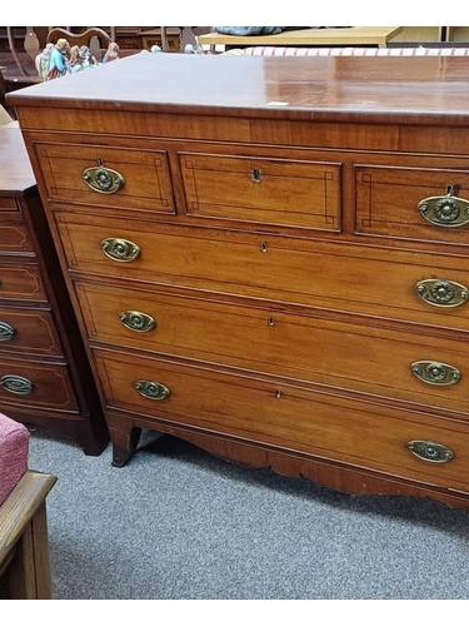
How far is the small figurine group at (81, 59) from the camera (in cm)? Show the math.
Endpoints: (36, 67), (115, 42)
Actual span ~ 36.0 cm
Apparent span = sqrt((115 - 36)**2 + (67 - 42)**2) = 83 px
Focal length ~ 610 px
Depth = focal length * actual span / apparent span = 610 * 36.0 / 83 = 264.6 cm
